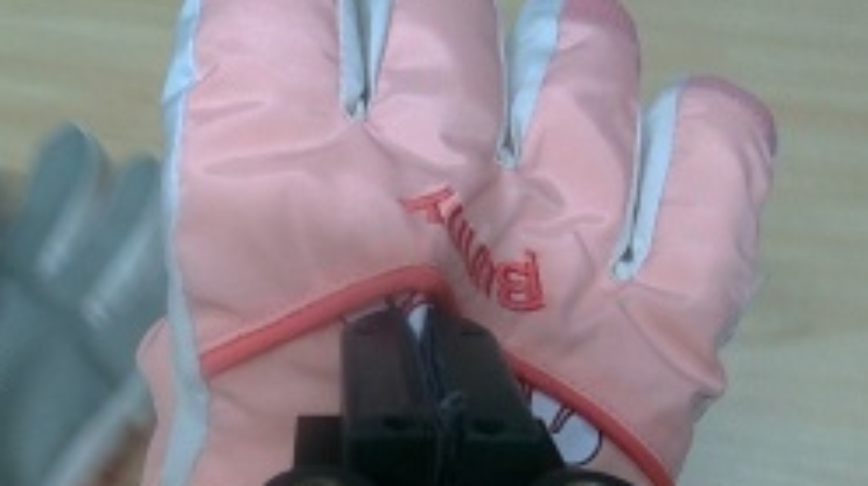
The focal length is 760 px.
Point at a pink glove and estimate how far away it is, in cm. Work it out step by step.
Pixel: (411, 166)
Endpoints: (171, 254), (739, 307)
Apparent size = √((739 - 171)² + (307 - 254)²) = 570 px
Physical size ≈ 10.1 cm
Depth = focal length · physical size / apparent size = 760 · 10.1 / 570 = 13.5 cm
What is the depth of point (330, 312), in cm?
11.6
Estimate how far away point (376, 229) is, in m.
0.120
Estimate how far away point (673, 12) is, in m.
0.318
